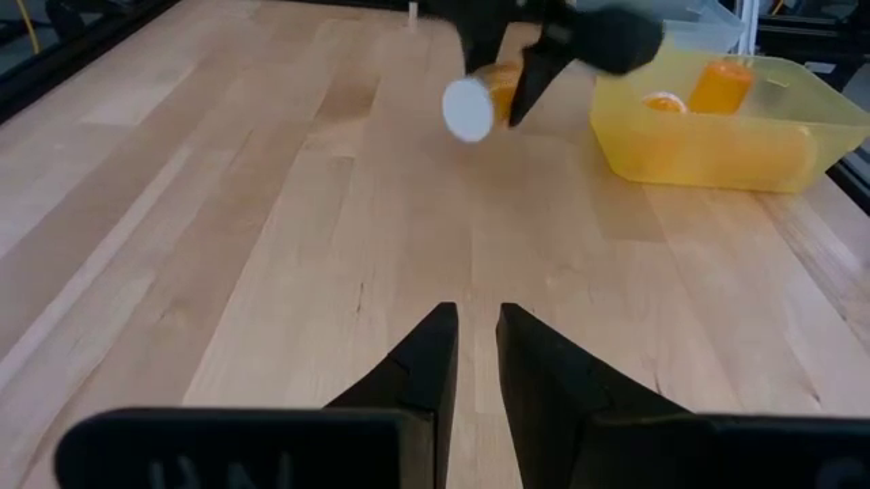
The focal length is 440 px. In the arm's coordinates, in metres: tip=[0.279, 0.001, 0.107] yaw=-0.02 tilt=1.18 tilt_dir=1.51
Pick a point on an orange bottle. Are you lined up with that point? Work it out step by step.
Orange bottle: at (723, 86)
Going straight down, the gripper lands: below the picture
Gap right in the picture ≈ 0.254 m
Gap up in the picture ≈ 0.324 m
Picture right, in the arm's axes = (cos(yaw), sin(yaw)) = (cos(-0.02), sin(-0.02)) = (1.000, -0.020)
Picture up, in the arm's axes = (-sin(yaw), cos(yaw)) = (0.020, 1.000)
Move = gap right × picture right + gap up × picture up = 0.254 × (1.000, -0.020) + 0.324 × (0.020, 1.000) = (0.260, 0.319) m
New position = tip + move = (0.279, 0.001) + (0.260, 0.319) = (0.539, 0.320) m
Length of the move = √(0.260² + 0.319²) = 0.412 m
Lined up (within 0.02 m)? 0.412 ≥ 0.02, so no
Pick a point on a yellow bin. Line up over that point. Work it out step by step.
Yellow bin: at (766, 148)
Going straight down, the gripper lands: below the picture
Gap right in the picture ≈ 0.246 m
Gap up in the picture ≈ 0.231 m
Picture right, in the arm's axes = (cos(yaw), sin(yaw)) = (cos(-0.02), sin(-0.02)) = (1.000, -0.020)
Picture up, in the arm's axes = (-sin(yaw), cos(yaw)) = (0.020, 1.000)
Move = gap right × picture right + gap up × picture up = 0.246 × (1.000, -0.020) + 0.231 × (0.020, 1.000) = (0.251, 0.226) m
New position = tip + move = (0.279, 0.001) + (0.251, 0.226) = (0.530, 0.227) m
Length of the move = √(0.251² + 0.226²) = 0.338 m
Lined up before the move (within 0.02 m)? 0.338 ≥ 0.02, so no
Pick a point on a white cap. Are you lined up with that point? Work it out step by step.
White cap: at (466, 102)
Going straight down, the gripper lands: below the picture
Gap right in the picture ≈ 0.014 m
Gap up in the picture ≈ 0.245 m
Picture right, in the arm's axes = (cos(yaw), sin(yaw)) = (cos(-0.02), sin(-0.02)) = (1.000, -0.020)
Picture up, in the arm's axes = (-sin(yaw), cos(yaw)) = (0.020, 1.000)
Move = gap right × picture right + gap up × picture up = 0.014 × (1.000, -0.020) + 0.245 × (0.020, 1.000) = (0.019, 0.245) m
New position = tip + move = (0.279, 0.001) + (0.019, 0.245) = (0.298, 0.246) m
Length of the move = √(0.019² + 0.245²) = 0.246 m
Lined up (within 0.02 m)? 0.246 ≥ 0.02, so no
